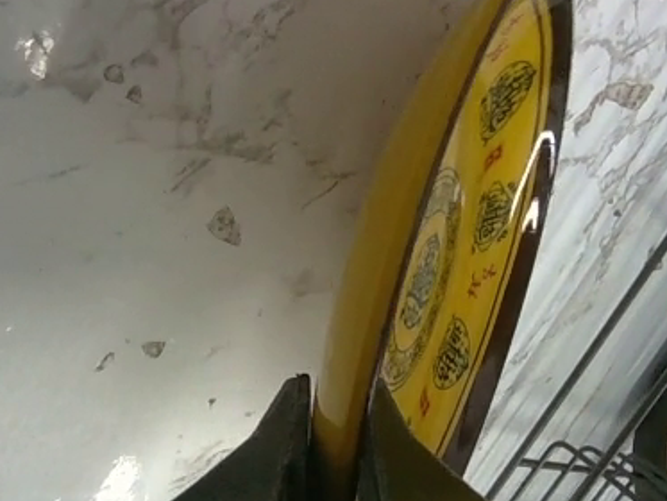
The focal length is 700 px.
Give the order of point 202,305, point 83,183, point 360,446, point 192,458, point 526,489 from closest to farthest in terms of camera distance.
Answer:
point 360,446, point 83,183, point 202,305, point 192,458, point 526,489

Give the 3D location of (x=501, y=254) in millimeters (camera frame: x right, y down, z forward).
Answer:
(50, 2, 209)

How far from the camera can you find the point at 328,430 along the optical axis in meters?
0.11

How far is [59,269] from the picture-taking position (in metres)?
0.14

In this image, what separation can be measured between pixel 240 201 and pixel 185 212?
1.4cm

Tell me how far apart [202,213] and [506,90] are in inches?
3.28

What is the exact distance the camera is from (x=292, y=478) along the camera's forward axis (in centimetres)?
9.5

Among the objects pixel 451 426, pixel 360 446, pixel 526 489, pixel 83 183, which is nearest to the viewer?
pixel 360 446

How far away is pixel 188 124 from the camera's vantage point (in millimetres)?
144

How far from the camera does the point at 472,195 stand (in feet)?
0.64

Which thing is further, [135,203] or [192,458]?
[192,458]

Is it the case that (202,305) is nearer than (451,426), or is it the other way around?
(202,305)

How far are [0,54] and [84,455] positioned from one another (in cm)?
9.5

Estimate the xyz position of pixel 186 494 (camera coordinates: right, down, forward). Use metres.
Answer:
(-0.018, 0.030, 0.084)

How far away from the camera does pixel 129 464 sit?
176 millimetres

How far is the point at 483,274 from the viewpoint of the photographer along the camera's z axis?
21.0cm

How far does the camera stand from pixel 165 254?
0.15 meters

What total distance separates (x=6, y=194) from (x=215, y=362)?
2.73 inches

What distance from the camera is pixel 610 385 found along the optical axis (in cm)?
34.1

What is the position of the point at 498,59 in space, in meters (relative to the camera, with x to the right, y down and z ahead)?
(0.039, -0.045, 0.171)

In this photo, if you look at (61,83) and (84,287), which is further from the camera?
(84,287)

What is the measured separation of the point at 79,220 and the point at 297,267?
2.30 inches

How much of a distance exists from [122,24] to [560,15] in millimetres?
110
